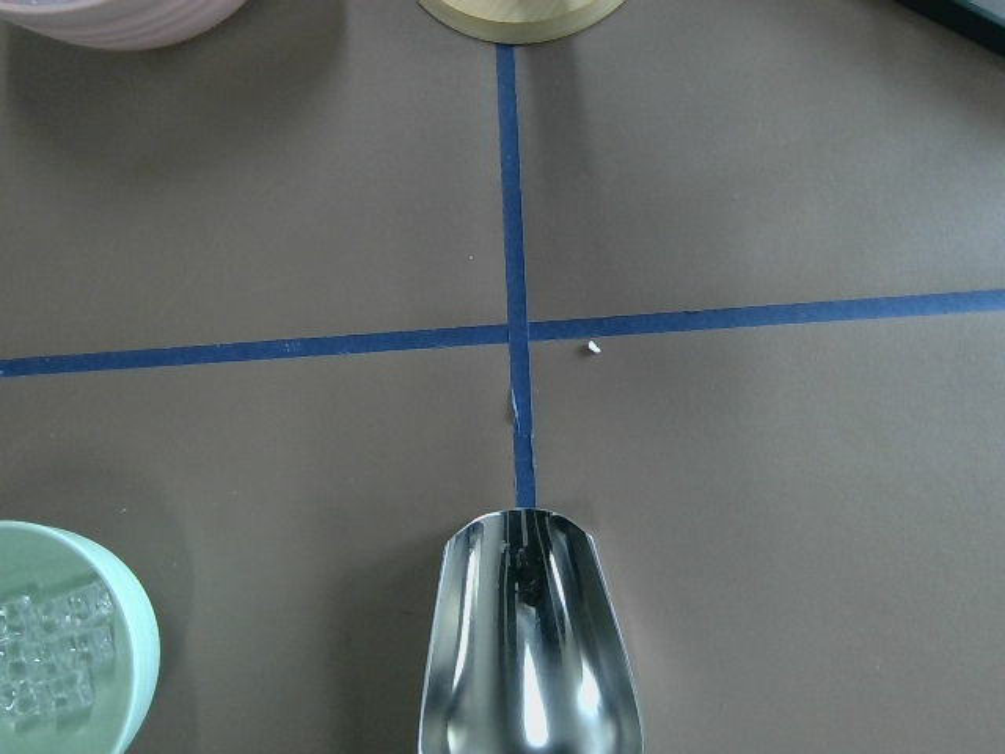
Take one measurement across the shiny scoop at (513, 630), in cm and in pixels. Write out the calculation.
Real size ≈ 8.6 cm
Opposite edges: (432, 630), (619, 630)
Size in pixels = 619 - 432 = 187 px
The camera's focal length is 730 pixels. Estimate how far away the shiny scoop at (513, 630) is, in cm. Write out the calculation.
Distance = focal length * real size / size in pixels = 730 * 8.6 / 187 = 33.6 cm
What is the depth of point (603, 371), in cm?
36.7
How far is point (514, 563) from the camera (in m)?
0.34
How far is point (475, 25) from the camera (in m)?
0.39
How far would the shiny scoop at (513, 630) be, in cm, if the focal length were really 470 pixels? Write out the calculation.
Distance = focal length * real size / size in pixels = 470 * 8.6 / 187 = 21.6 cm
